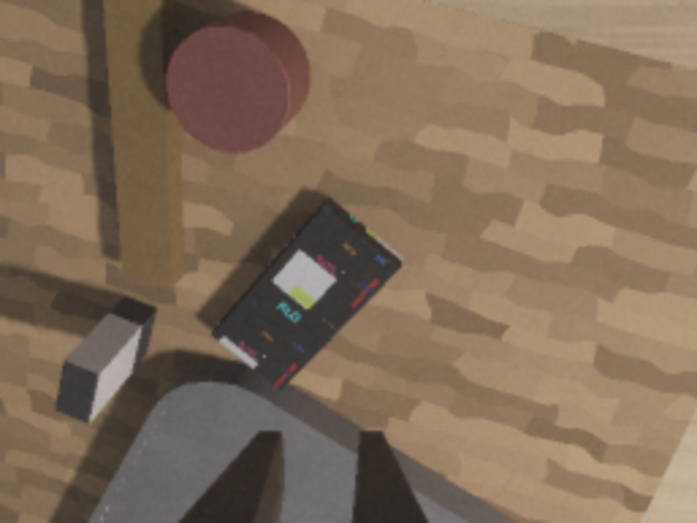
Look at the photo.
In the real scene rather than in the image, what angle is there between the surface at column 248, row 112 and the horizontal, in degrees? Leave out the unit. 0
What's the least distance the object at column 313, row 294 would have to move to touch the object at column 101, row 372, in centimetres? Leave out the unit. 2.8
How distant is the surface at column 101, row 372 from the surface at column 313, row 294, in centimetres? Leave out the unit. 8.6
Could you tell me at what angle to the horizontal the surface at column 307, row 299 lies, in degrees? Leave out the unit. 0
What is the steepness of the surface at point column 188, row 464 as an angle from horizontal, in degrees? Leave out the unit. 0
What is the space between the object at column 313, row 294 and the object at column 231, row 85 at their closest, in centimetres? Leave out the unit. 3.2
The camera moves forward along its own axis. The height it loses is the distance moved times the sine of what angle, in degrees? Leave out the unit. 61
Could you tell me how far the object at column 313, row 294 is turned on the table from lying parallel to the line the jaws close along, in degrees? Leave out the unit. 50
